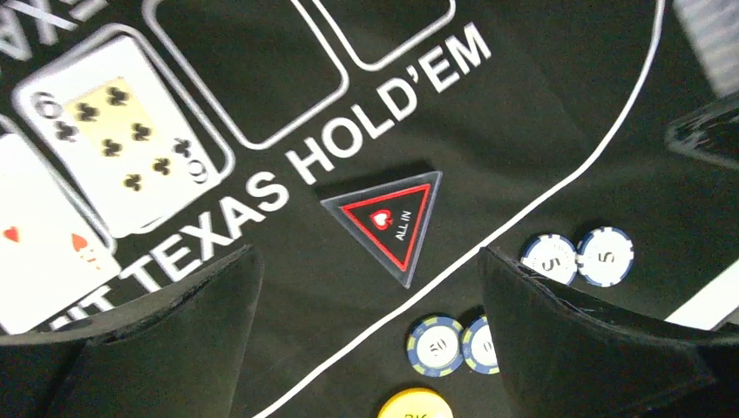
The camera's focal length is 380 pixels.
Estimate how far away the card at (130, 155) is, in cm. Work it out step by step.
Real span ≈ 9.3 cm
Endpoints: (68, 60), (170, 215)
Apparent span = √((170 − 68)² + (215 − 60)²) = 186 px
Distance from the camera = focal length × real span ÷ apparent span = 380 × 9.3 ÷ 186 = 19.0 cm
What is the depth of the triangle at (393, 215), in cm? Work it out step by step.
Real span ≈ 6.2 cm
Endpoints: (363, 246), (437, 171)
Apparent span = √((437 − 363)² + (246 − 171)²) = 105 px
Distance from the camera = focal length × real span ÷ apparent span = 380 × 6.2 ÷ 105 = 22.4 cm
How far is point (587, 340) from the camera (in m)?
0.073
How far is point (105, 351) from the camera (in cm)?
6.3
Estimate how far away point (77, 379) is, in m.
0.058
